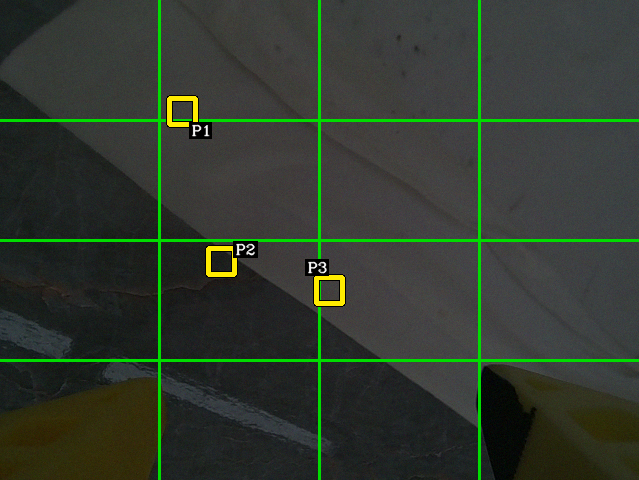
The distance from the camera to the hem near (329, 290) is 19.1 cm.
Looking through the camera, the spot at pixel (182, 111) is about 15.8 cm away.
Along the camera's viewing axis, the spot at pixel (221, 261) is 17.2 cm out.
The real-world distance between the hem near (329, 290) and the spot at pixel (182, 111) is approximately 10.3 cm.
